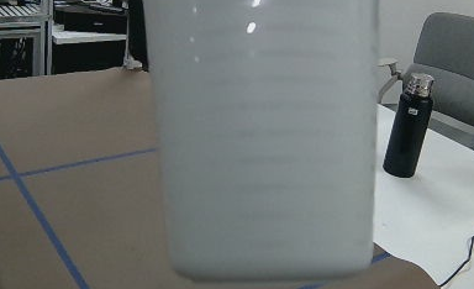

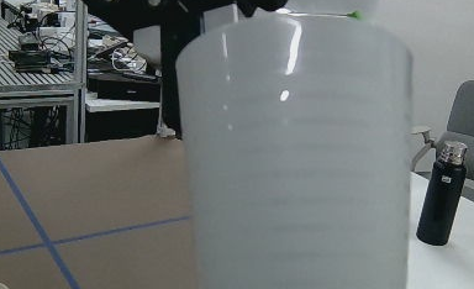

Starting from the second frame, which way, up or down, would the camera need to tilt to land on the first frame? down
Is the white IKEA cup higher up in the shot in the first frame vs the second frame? yes
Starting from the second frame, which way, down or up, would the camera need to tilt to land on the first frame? down
